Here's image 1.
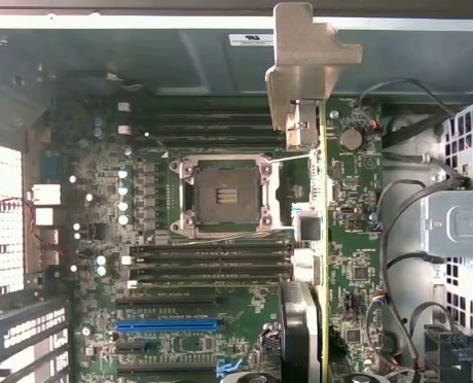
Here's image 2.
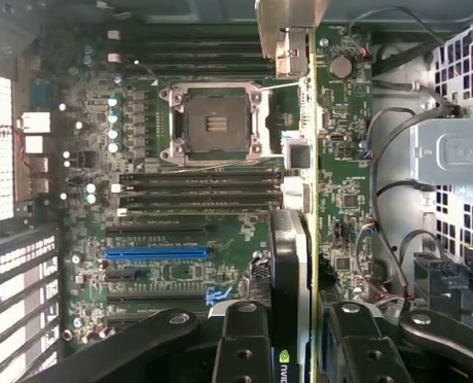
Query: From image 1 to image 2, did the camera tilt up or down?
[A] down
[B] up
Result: A
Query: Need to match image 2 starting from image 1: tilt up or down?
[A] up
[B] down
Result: B
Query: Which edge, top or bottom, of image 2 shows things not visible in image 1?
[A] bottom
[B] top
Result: A
